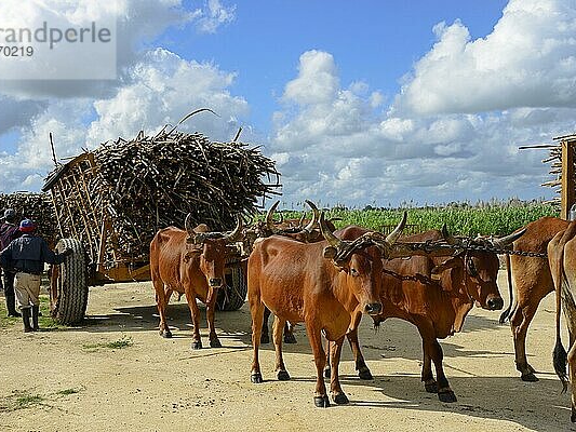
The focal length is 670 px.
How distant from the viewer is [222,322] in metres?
12.1

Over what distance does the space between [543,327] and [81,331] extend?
7.85m

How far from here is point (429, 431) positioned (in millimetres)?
6204

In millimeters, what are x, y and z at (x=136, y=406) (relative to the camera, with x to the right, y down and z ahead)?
(-1577, 1988, 6969)

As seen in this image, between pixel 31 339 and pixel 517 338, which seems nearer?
pixel 517 338

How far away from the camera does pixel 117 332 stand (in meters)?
11.3

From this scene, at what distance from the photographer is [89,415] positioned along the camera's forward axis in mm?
6685

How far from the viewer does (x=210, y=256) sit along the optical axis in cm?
984

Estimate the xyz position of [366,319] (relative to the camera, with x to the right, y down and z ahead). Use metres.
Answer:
(1.47, 1.92, 12.49)

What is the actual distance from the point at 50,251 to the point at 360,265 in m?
6.90

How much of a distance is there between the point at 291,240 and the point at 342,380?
71.1 inches

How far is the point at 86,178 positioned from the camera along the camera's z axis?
12.2 metres

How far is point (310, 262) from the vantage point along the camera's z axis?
7442mm

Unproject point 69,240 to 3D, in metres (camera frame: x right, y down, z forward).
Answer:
(-3.89, 0.43, 11.88)

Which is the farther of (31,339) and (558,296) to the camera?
(31,339)

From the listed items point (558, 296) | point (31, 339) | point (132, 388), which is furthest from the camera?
point (31, 339)

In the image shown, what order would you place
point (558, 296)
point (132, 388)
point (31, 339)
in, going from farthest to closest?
1. point (31, 339)
2. point (132, 388)
3. point (558, 296)

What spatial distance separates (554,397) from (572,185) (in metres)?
4.99

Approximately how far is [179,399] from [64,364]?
2395 millimetres

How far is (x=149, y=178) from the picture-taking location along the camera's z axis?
1142cm

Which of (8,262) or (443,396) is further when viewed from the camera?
(8,262)

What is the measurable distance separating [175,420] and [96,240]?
650cm

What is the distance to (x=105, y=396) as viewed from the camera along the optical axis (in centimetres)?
733
